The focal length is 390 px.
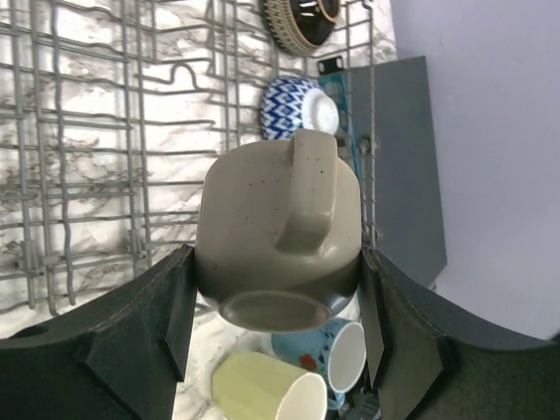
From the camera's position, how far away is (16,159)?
302 mm

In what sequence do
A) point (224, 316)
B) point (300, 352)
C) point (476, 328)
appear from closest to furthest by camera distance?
point (476, 328), point (224, 316), point (300, 352)

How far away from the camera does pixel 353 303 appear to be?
0.653m

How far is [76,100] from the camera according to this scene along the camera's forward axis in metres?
0.330

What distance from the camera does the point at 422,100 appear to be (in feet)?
2.382

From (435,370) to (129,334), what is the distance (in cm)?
6.4

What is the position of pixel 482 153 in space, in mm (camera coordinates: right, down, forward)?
(391, -108, 730)

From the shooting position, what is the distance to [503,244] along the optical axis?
76.1 cm

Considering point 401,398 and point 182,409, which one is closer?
point 401,398

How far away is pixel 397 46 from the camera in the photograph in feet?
2.532

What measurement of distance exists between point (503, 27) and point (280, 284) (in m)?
0.724

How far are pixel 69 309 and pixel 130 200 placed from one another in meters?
0.105

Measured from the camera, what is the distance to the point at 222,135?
0.441m

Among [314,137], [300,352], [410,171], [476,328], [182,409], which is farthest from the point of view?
[410,171]

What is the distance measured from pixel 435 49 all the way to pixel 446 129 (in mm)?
155

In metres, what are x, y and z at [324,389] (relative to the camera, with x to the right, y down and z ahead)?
(0.048, 0.192, 0.414)

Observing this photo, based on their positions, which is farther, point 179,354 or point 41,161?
point 41,161

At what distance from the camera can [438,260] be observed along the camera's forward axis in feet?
2.670

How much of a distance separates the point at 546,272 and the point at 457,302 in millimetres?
208

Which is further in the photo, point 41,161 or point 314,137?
point 41,161

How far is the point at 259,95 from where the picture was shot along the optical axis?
0.478m

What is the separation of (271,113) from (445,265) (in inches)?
23.13

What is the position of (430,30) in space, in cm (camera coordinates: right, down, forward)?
(28.5, -34.1, 72.1)
